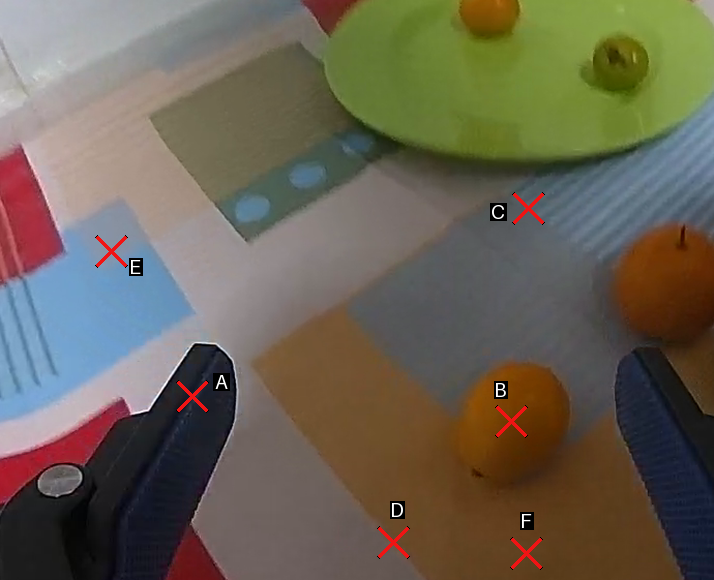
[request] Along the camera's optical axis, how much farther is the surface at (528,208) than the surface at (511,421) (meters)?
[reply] About 0.085m.
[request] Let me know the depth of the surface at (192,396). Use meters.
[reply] I'd say 0.101m.
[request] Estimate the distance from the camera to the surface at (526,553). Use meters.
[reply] Depth: 0.171m.
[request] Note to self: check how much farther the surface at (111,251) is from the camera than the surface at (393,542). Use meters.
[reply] Looks like 0.107m.
